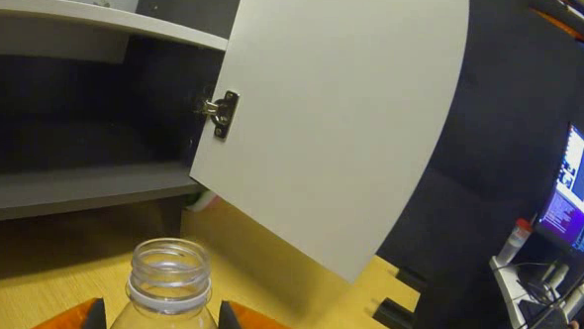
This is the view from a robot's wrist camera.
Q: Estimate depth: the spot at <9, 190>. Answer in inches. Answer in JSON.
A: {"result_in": 7.1}
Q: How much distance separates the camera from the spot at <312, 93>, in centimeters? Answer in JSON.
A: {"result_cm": 27.9}
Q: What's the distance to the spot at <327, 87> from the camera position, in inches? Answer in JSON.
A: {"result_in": 10.7}
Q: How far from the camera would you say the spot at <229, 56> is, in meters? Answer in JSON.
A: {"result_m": 0.322}
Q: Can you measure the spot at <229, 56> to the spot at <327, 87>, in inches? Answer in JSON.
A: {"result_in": 4.8}
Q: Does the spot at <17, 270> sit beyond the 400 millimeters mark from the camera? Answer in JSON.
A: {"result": false}
